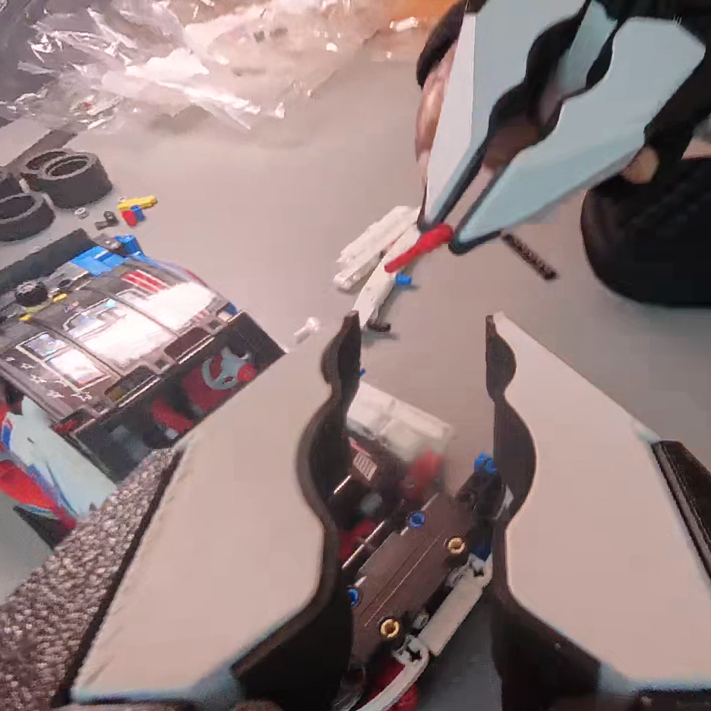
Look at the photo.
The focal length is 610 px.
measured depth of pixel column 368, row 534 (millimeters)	200
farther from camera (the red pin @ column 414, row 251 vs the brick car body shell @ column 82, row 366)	brick car body shell
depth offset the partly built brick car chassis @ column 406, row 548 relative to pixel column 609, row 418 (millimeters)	96
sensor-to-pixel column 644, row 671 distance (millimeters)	58
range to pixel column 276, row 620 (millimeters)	69
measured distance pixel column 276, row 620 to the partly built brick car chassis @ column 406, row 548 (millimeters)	129
